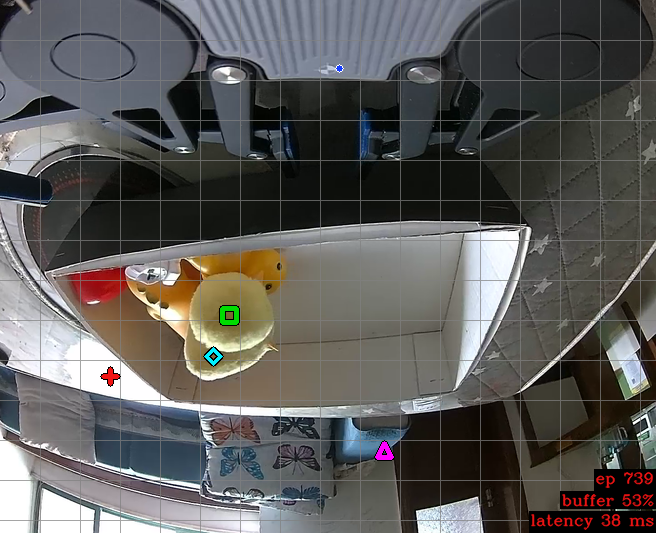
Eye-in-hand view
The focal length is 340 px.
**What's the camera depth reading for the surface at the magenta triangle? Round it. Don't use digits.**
forty-nine inches

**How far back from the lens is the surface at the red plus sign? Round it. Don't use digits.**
sixteen inches

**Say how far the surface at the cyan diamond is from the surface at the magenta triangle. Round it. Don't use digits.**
fifty-one inches

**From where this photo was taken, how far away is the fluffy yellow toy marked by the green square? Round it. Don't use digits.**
seven inches

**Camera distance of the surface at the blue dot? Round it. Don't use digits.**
two inches

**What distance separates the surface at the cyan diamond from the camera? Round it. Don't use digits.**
seven inches

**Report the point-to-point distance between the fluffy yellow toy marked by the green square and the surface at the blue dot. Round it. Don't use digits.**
five inches

